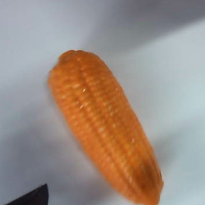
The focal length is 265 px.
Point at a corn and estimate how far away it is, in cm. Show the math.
Pixel: (104, 126)
Edge pixels: (81, 145), (136, 114)
Apparent span = sqrt((136 - 81)^2 + (145 - 114)^2) = 63 px
Physical span: about 4.8 cm
Depth = focal length * physical span / apparent span = 265 * 4.8 / 63 = 20.2 cm
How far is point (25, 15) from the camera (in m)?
0.244
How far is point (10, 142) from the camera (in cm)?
22.9
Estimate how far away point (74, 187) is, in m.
0.233
